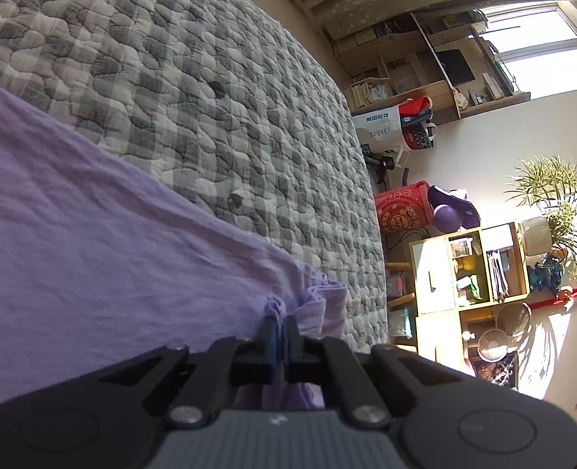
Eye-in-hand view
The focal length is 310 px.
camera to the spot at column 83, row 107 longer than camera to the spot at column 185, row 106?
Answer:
no
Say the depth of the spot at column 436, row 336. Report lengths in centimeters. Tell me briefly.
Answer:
144.6 cm, roughly.
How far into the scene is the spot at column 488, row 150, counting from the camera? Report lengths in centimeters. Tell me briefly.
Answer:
Looks like 159.6 cm.
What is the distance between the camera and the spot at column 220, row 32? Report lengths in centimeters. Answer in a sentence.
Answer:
The camera is 22.2 cm from the spot at column 220, row 32.
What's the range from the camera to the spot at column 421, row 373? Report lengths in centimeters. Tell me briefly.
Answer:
About 7.5 cm.
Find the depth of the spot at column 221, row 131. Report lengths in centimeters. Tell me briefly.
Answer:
Around 19.7 cm.
